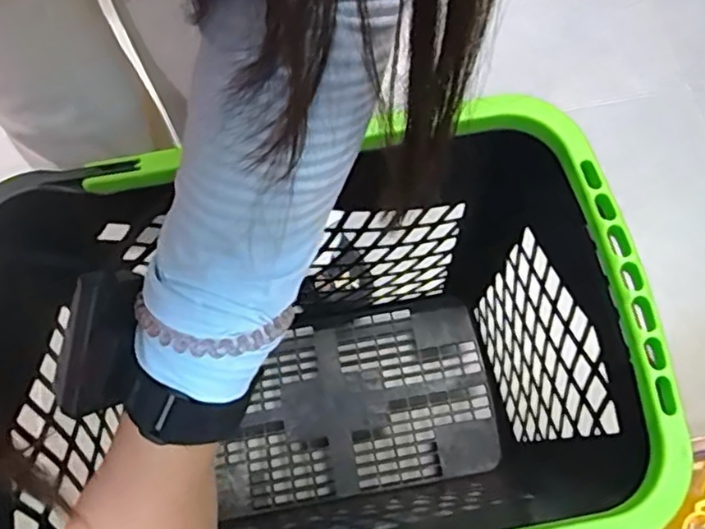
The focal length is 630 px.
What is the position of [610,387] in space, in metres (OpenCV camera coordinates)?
(0.231, 0.110, 0.558)

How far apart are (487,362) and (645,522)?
0.478 metres

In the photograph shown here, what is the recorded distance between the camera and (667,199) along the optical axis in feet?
4.249

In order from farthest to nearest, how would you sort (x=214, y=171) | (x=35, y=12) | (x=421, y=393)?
(x=421, y=393), (x=35, y=12), (x=214, y=171)

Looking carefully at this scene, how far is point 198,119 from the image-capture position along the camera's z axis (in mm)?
253

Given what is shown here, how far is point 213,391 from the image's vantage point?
28.5 cm

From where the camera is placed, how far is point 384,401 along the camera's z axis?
935 mm

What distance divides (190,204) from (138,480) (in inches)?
4.98

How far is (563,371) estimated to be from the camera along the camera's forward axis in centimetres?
66.2

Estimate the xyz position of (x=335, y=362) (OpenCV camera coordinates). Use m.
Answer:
(-0.025, 0.149, 0.961)

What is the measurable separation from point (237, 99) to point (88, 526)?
0.202 meters

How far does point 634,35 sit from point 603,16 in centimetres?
10.2

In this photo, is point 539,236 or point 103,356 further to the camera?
point 539,236

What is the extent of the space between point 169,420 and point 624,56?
58.67 inches

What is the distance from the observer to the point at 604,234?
0.534m

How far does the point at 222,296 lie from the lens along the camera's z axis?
0.876 ft

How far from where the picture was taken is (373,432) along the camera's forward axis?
91.8 cm

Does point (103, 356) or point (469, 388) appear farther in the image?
point (469, 388)

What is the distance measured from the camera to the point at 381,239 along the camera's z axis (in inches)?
29.98

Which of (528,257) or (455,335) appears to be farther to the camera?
(455,335)

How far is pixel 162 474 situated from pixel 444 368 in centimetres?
71.2

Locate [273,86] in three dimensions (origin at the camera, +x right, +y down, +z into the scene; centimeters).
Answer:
(-2.9, -6.6, 23.3)

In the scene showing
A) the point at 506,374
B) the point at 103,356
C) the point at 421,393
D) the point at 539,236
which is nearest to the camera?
the point at 103,356
